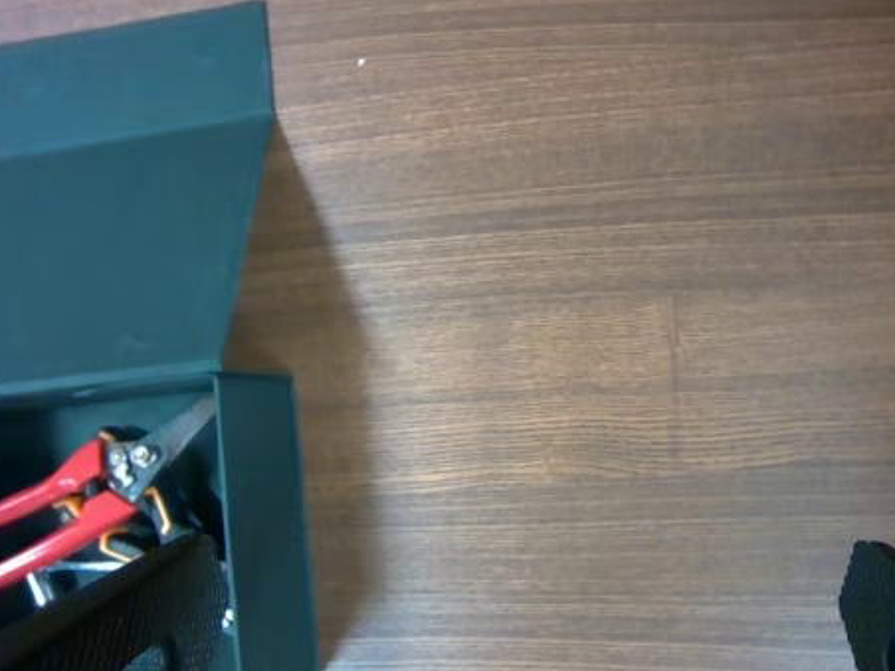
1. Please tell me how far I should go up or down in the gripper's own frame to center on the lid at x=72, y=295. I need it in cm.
It's 5.3 centimetres down.
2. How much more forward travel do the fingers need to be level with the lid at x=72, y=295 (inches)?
Something like 9.8 inches.
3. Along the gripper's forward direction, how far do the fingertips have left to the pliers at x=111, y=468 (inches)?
8.6 inches along the approach axis.
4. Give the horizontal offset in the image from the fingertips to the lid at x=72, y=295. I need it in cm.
That's 25.1 centimetres left.
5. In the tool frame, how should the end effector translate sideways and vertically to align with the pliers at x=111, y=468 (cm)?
Shift 23.8 centimetres left and 14.5 centimetres down.
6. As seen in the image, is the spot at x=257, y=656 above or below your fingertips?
In the image, the spot at x=257, y=656 is below the fingertips.
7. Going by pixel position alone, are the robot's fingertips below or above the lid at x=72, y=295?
The robot's fingertips appear below the lid at x=72, y=295 in the shot.
